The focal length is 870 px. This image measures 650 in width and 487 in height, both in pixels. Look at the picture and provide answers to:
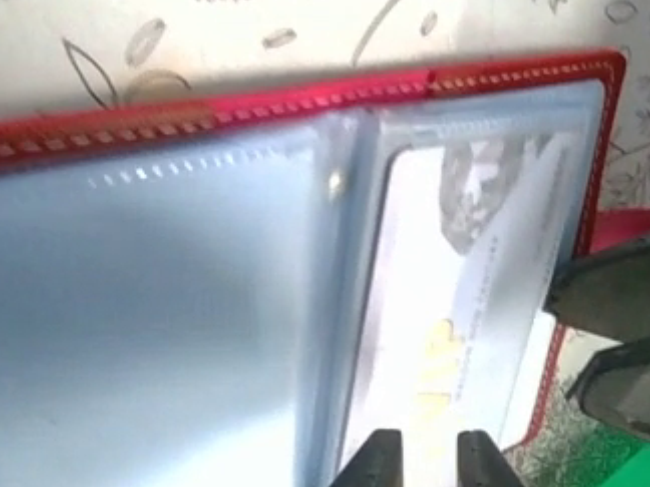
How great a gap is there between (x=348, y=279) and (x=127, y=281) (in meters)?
0.041

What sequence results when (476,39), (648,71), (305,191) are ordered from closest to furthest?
(305,191)
(476,39)
(648,71)

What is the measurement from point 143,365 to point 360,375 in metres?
0.046

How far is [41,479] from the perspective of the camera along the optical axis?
0.407ft

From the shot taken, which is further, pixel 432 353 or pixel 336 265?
pixel 432 353

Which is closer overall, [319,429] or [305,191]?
[305,191]

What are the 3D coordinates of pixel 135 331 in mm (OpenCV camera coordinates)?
(-26, 13, 125)

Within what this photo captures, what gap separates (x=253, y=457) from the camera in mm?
150

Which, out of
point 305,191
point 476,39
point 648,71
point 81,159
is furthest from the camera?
point 648,71

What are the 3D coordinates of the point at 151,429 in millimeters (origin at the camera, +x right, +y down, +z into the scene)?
(-26, 28, 133)

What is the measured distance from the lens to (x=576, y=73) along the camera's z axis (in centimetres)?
17.7

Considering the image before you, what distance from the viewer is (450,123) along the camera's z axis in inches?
5.88

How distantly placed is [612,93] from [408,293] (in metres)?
0.072

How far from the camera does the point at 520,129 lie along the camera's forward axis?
160 mm

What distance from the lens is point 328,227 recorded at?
5.56 inches

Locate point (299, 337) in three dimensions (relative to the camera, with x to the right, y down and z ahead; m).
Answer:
(-0.004, 0.016, 0.146)

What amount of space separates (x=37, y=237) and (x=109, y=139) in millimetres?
16

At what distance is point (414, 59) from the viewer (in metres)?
0.150

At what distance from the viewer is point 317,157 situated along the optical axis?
13.6 centimetres

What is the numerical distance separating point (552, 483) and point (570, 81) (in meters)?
0.133

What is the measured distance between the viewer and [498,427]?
0.659 ft

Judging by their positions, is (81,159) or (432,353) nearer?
(81,159)
